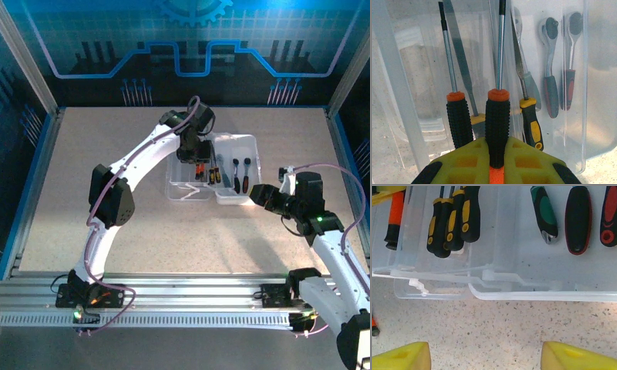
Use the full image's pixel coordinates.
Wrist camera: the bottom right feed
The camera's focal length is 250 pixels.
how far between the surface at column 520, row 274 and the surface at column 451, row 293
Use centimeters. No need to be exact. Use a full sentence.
The actual distance between the surface at column 520, row 274 and the surface at column 451, row 293 is close to 12cm.
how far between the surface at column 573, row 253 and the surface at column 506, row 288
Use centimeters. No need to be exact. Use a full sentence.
The actual distance between the surface at column 573, row 253 and the surface at column 506, row 288 is close to 7cm.
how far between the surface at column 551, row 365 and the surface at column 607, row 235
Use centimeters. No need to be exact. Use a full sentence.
The actual distance between the surface at column 551, row 365 and the surface at column 607, row 235 is close to 16cm.
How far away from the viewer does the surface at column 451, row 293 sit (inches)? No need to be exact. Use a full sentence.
The surface at column 451, row 293 sits 14in from the camera.
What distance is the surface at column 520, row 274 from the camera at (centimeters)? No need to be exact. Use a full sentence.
From the lens, the surface at column 520, row 274 is about 28cm away.
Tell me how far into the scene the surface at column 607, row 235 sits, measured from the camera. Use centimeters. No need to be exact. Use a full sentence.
Measured from the camera, the surface at column 607, row 235 is 21cm away.
